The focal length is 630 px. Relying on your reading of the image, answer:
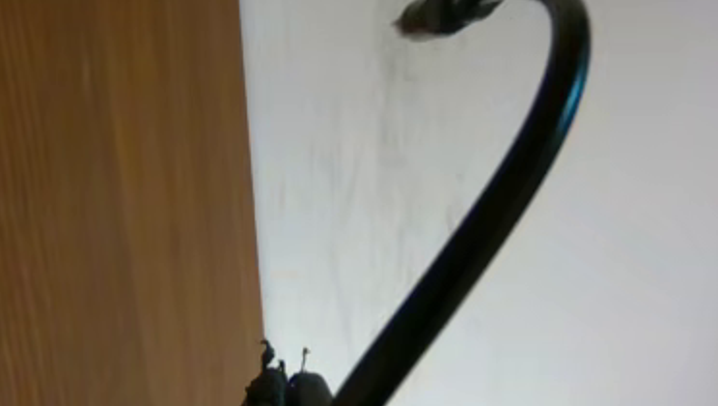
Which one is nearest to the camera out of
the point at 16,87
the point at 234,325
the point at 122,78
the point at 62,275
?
the point at 16,87

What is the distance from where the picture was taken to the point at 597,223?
1.388ft

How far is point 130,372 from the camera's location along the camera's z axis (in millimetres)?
416

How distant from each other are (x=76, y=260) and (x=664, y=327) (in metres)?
0.38

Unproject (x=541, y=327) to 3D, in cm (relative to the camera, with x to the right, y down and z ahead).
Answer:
(12.9, 8.9, 46.5)

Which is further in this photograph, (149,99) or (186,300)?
(186,300)

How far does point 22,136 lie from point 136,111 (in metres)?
0.09

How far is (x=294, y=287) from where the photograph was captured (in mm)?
551

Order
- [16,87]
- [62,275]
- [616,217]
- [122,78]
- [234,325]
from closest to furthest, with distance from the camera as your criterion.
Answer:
1. [16,87]
2. [62,275]
3. [122,78]
4. [616,217]
5. [234,325]

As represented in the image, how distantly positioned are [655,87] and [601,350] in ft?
0.60

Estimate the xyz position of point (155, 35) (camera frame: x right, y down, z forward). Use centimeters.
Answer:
(-13.5, -11.0, 40.0)

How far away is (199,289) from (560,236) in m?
0.27

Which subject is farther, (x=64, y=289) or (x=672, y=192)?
(x=672, y=192)

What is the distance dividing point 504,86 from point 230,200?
0.23 meters

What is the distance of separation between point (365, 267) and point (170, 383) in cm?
17.5

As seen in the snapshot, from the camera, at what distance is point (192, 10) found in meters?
0.43

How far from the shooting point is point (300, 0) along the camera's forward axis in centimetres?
45.7

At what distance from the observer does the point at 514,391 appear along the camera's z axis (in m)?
0.49

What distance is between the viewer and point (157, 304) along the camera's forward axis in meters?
0.43

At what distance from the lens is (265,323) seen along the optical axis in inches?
22.77

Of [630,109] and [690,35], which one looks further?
[630,109]

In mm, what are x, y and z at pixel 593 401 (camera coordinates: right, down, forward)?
(166, 141, 468)

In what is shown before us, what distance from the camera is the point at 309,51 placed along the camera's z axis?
0.47 metres
